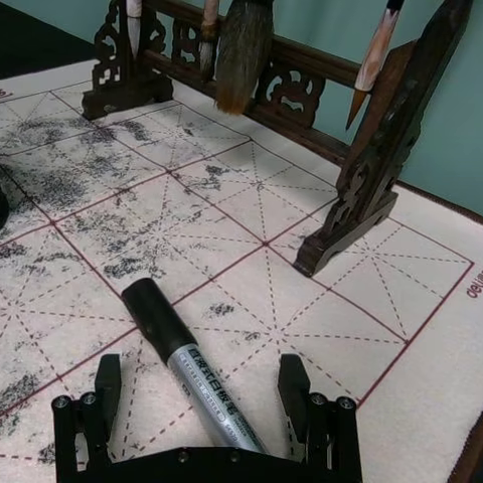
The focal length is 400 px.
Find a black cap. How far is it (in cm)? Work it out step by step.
Position in the image: (156, 317)
Opposite edges: (141, 329), (172, 307)
Size in the image = √((172 - 141)² + (329 - 307)²) = 38 px
Real size ≈ 1.9 cm
Depth = focal length · real size / size in the image = 400 · 1.9 / 38 = 20.0 cm
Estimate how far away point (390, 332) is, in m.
0.214
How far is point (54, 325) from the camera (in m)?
0.205
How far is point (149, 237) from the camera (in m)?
0.258
